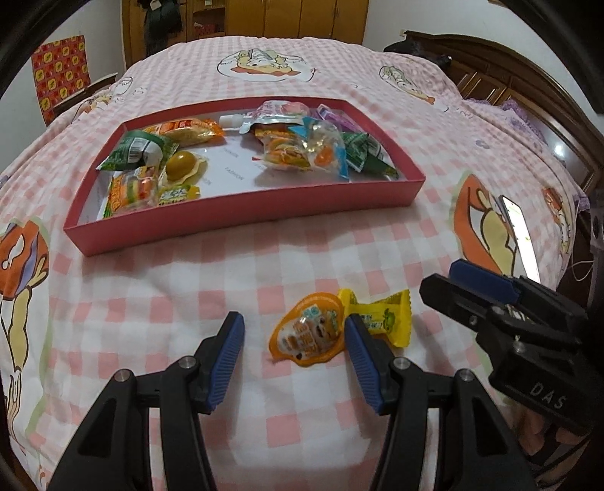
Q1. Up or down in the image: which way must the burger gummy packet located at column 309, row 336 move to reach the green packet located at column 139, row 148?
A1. Up.

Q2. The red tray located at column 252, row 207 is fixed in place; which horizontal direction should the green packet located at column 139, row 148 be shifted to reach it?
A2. Right.

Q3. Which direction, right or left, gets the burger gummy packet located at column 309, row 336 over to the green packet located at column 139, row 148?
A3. Left.

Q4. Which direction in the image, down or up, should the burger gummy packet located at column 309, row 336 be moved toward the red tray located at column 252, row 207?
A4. Up.

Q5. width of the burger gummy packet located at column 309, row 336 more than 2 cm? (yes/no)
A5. Yes.

